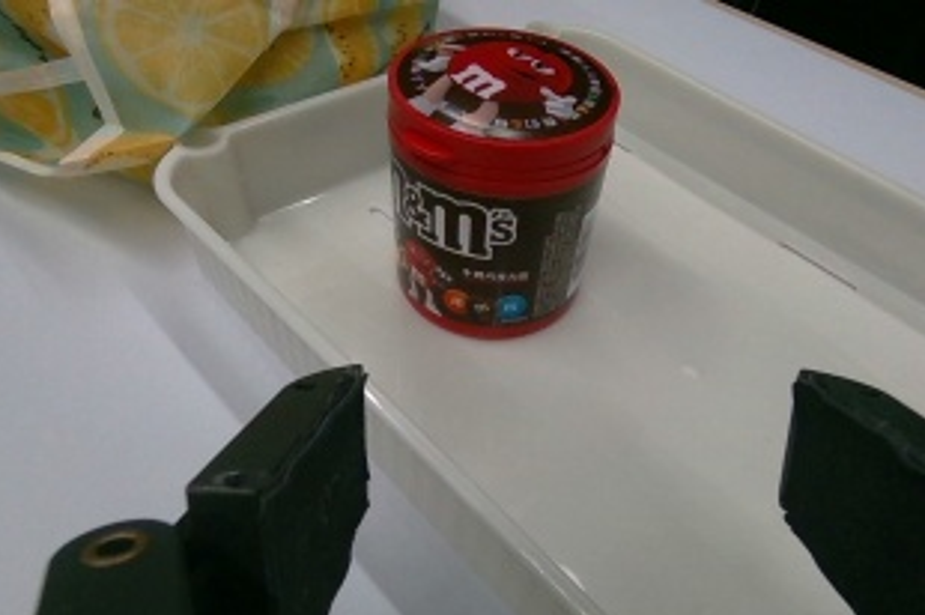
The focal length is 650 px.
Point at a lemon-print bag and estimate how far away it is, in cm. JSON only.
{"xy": [58, 85], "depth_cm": 21.7}
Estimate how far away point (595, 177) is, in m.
0.18
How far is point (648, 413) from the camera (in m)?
0.20
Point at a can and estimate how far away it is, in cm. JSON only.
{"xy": [502, 111], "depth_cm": 16.6}
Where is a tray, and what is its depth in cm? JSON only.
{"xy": [577, 440], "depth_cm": 19.5}
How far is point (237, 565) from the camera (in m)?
0.07
